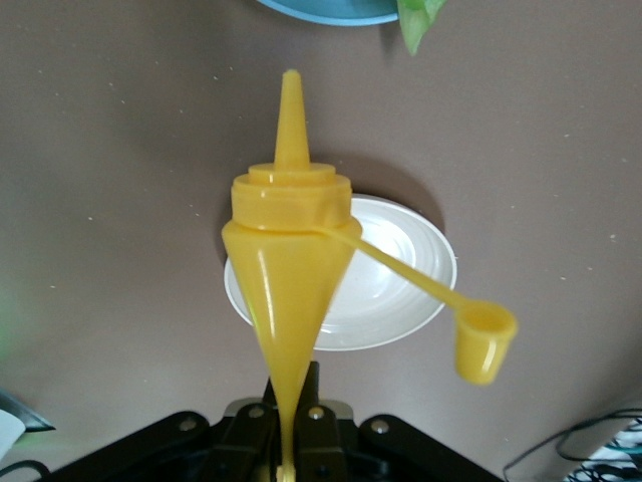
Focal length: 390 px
pixel (491, 337) depth from viewpoint: 8.4 centimeters
pixel (611, 28) depth from viewpoint: 22.6 centimeters
pixel (46, 177) depth from viewpoint: 28.8 centimeters
